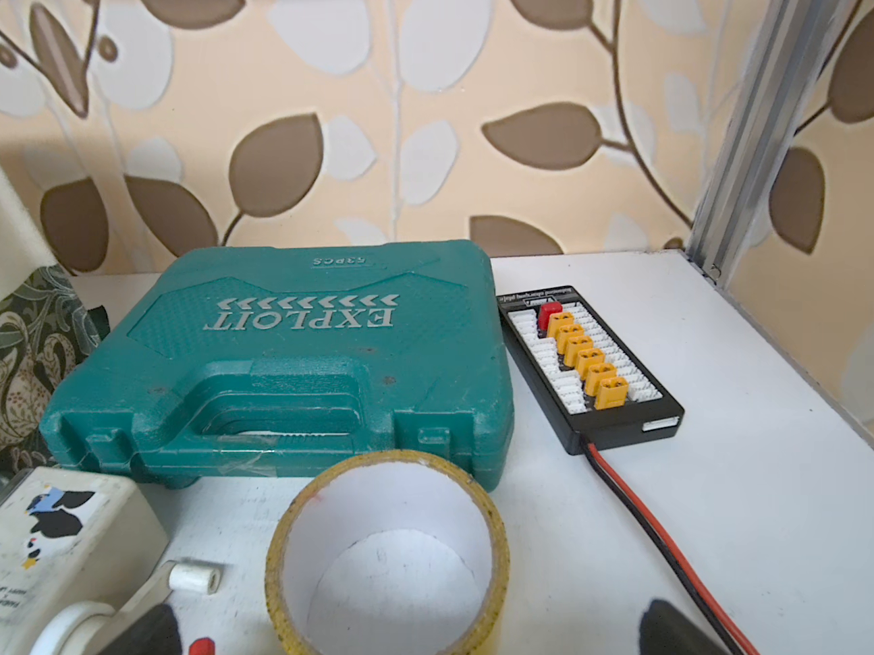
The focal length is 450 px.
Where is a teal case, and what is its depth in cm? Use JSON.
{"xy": [284, 360], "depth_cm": 24.8}
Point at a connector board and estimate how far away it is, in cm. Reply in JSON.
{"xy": [603, 400], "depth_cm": 26.6}
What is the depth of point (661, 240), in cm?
48.1
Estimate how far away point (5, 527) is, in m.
0.184
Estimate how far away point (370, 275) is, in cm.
31.3
